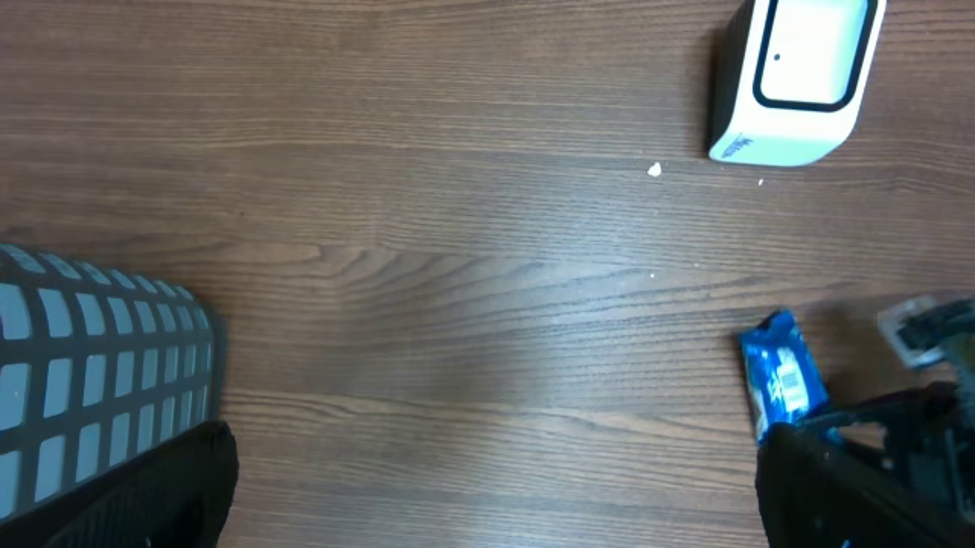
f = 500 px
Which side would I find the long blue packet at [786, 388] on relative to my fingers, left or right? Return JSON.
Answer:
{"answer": "right"}
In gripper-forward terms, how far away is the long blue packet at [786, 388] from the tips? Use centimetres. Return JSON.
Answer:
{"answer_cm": 22.6}
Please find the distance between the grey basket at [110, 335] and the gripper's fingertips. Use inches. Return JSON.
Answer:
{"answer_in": 10.0}
